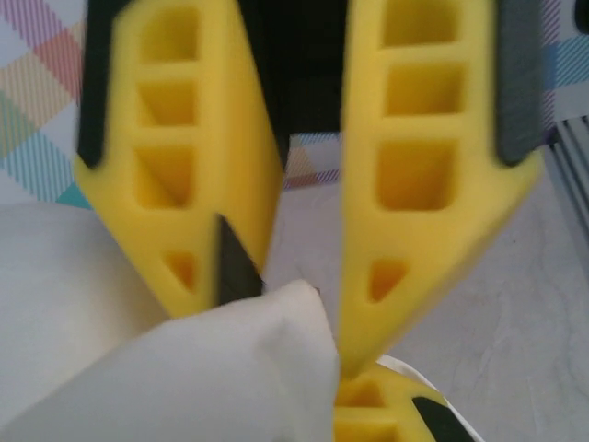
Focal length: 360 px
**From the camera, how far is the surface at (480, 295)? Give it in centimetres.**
Approximately 53.6 cm.

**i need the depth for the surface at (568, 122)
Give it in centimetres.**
Approximately 70.4 cm.

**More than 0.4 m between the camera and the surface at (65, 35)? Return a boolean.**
True

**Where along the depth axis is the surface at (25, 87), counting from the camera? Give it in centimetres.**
Approximately 54.1 cm.

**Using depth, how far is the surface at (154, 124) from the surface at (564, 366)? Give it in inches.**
Approximately 21.6 in.

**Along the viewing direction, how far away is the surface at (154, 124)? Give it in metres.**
Approximately 0.061 m.

